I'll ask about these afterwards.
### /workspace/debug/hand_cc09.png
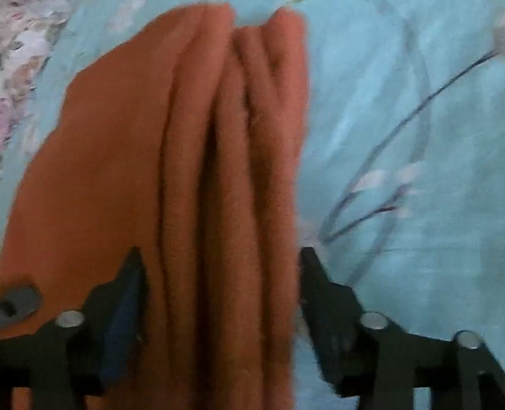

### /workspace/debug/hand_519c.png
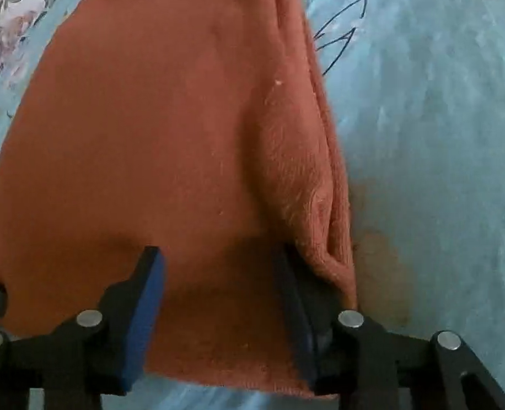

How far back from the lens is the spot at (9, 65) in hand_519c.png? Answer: About 41.7 cm.
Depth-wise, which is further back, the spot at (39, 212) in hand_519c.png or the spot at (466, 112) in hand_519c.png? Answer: The farther one is the spot at (39, 212) in hand_519c.png.
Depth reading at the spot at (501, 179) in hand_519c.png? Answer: Maybe 9.4 cm.
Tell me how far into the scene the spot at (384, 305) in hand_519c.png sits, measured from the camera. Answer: About 10.1 cm from the camera.
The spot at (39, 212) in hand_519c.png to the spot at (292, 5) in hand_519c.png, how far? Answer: ~17.2 cm
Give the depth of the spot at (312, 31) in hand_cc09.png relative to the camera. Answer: That's 15.4 cm.
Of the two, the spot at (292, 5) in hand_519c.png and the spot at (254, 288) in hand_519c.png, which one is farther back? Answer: Farther: the spot at (292, 5) in hand_519c.png
